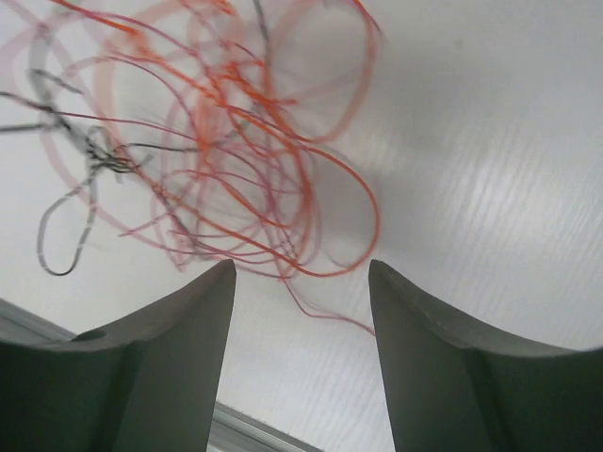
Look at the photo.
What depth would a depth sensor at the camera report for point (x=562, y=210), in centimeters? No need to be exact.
19
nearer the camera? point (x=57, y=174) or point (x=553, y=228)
point (x=553, y=228)
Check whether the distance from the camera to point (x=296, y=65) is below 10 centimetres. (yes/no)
No.
